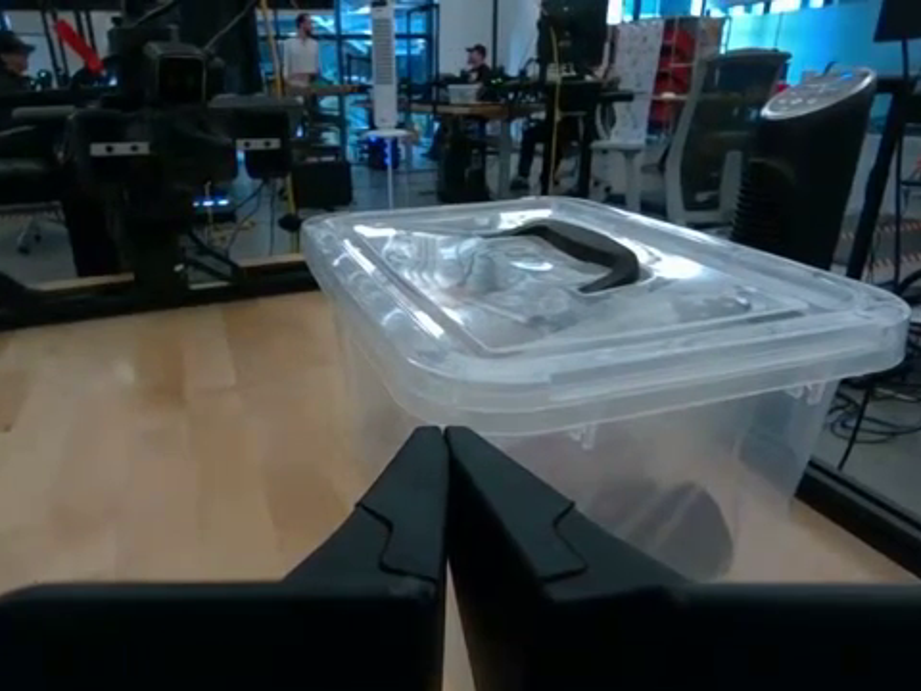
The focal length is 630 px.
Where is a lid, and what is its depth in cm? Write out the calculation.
Location: (561, 309)
Edges: (351, 330), (867, 286)
Size in pixels = sqrt((867 - 351)^2 + (330 - 286)^2) = 518 px
Physical size ≈ 20.6 cm
Distance from the camera = focal length * physical size / size in pixels = 630 * 20.6 / 518 = 25.1 cm
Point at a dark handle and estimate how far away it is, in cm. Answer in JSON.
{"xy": [586, 246], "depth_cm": 29.7}
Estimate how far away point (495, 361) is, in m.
0.193
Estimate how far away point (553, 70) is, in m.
4.467
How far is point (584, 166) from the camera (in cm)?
475.4
